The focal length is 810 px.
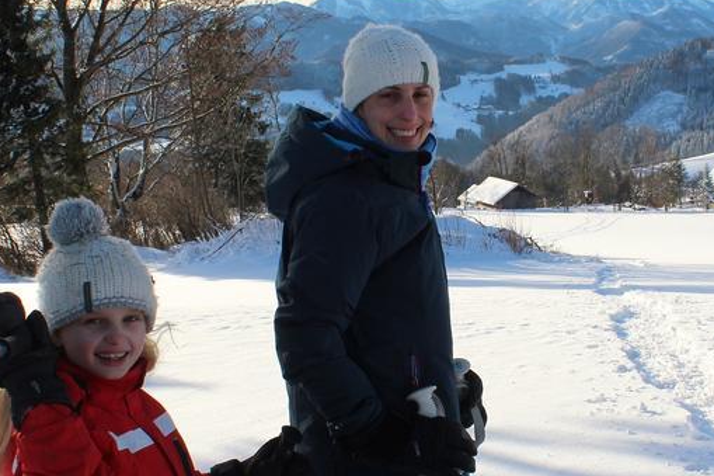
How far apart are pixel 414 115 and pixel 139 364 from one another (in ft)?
2.90

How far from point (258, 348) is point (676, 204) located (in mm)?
69968

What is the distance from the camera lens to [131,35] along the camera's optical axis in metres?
21.2

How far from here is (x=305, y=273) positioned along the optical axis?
1749 millimetres

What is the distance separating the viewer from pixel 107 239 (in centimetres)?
193

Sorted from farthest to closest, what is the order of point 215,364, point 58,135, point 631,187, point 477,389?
point 631,187 → point 58,135 → point 215,364 → point 477,389

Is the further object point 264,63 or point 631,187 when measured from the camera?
point 631,187

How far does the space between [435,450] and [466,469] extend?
0.31ft

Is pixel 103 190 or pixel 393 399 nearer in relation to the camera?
pixel 393 399

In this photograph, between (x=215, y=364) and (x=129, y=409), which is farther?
(x=215, y=364)

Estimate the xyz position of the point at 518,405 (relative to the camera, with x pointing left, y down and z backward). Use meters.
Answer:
(-1.00, 1.04, -4.98)

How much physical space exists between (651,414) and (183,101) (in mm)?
17755

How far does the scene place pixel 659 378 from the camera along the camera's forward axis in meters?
5.70

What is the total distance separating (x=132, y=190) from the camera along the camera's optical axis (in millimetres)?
22386

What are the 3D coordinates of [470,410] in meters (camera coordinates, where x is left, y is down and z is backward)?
(-0.32, 0.48, -2.26)

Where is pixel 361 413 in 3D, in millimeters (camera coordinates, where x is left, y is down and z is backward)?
(-10, 376, -1734)

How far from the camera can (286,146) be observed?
1.90m

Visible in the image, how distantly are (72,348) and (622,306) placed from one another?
27.2ft

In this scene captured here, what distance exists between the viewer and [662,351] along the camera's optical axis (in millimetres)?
6672

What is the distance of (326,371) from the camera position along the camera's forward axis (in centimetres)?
171

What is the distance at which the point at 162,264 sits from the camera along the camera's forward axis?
16013 mm

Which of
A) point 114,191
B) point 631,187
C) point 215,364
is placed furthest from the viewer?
point 631,187

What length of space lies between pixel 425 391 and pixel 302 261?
1.32 ft
